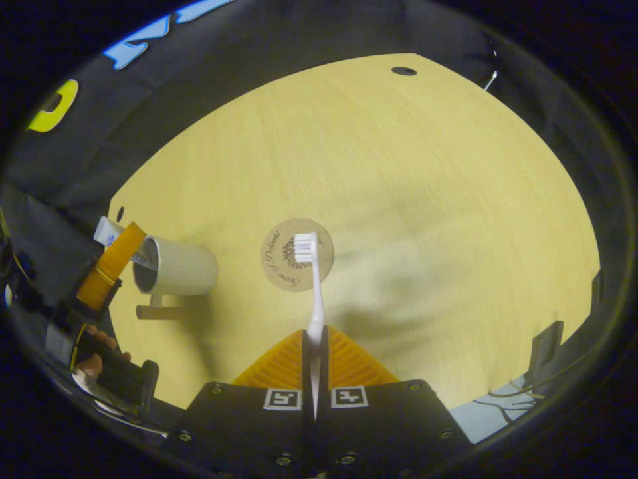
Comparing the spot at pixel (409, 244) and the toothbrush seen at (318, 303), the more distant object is the spot at pixel (409, 244).
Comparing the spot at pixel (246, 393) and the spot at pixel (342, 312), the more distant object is the spot at pixel (342, 312).
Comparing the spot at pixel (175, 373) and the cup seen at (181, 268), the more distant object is the spot at pixel (175, 373).
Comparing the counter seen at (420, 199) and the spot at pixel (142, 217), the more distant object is the spot at pixel (142, 217).
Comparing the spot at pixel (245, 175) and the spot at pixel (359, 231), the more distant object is the spot at pixel (245, 175).
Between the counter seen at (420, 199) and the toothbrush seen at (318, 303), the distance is 195 mm.
